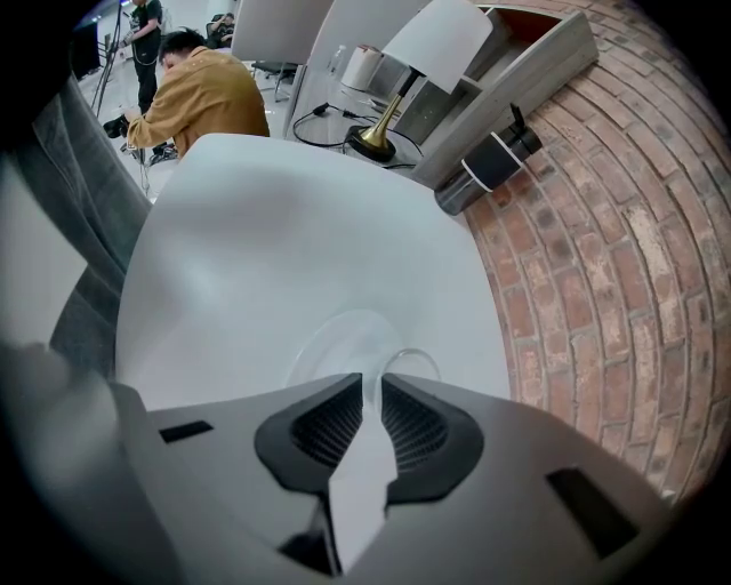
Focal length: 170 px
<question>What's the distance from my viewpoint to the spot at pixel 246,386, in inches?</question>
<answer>about 4.7 inches</answer>
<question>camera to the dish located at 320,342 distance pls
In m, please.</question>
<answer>about 0.156 metres</answer>
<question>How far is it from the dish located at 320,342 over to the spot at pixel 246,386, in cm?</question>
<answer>about 7.8 centimetres</answer>
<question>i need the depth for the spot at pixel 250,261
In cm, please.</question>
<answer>about 15.2 centimetres</answer>
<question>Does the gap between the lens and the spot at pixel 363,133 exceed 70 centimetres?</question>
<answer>no</answer>
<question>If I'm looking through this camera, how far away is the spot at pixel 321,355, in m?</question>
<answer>about 0.154 metres</answer>
